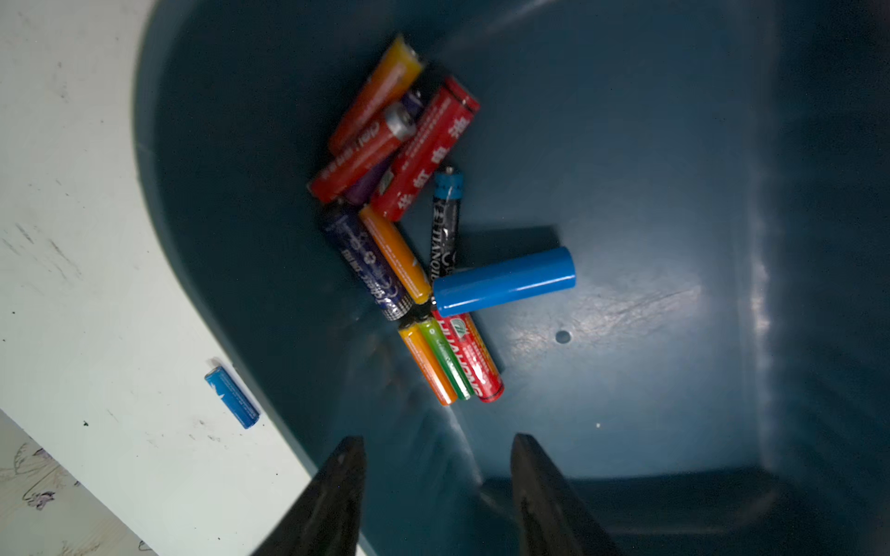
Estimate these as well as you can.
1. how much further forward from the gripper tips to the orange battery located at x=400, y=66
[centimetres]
4.2 cm
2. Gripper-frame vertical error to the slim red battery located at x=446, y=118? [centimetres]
8.5 cm up
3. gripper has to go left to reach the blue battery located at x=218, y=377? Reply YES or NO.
YES
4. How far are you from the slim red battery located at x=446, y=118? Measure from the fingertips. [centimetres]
9.5 cm
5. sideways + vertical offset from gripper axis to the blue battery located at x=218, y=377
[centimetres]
14.2 cm left, 5.6 cm down
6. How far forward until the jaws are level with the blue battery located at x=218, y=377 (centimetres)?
8.7 cm
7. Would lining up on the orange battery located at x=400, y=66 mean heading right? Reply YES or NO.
NO
